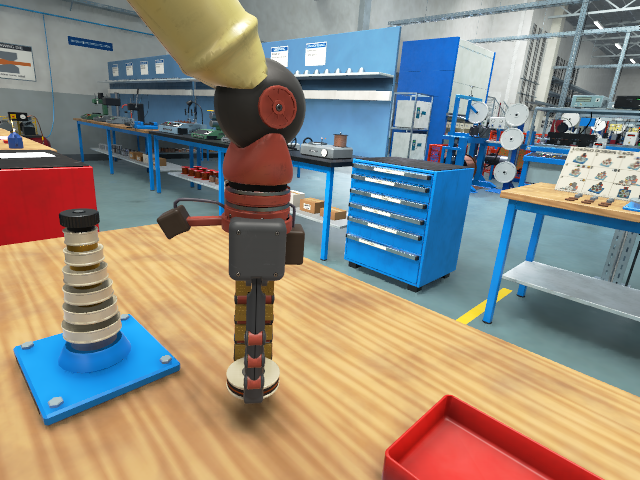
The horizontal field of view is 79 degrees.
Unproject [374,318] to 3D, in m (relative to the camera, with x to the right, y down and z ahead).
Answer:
(0.096, 0.138, 0.684)

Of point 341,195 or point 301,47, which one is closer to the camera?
point 301,47

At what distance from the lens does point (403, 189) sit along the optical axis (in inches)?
108.26

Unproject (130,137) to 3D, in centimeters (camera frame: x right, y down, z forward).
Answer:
(-416.7, -225.4, 856.2)

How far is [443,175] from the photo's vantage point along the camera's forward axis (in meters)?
2.631

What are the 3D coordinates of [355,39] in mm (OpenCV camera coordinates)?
(325, -1834, 3561)

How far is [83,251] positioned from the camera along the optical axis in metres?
0.454

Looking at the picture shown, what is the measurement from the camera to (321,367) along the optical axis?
539mm

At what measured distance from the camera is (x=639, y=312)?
2127 millimetres

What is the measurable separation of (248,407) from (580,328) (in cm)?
273.2

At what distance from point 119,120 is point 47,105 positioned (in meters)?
2.126

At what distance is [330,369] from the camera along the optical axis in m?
0.536

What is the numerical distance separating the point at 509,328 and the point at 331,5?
39.004 ft

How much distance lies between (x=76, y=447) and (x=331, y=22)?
1325.5 centimetres

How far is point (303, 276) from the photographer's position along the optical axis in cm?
84.2

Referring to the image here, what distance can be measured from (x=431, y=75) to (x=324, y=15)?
3.727m

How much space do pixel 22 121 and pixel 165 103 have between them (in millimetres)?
2770

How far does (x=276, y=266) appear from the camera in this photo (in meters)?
0.359

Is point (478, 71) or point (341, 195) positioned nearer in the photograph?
point (341, 195)

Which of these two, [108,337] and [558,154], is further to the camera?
[558,154]

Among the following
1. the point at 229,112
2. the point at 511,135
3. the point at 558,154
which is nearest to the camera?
the point at 229,112

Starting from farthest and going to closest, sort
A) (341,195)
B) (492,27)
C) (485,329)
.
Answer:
(492,27), (341,195), (485,329)

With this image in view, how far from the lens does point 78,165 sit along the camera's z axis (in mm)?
1758
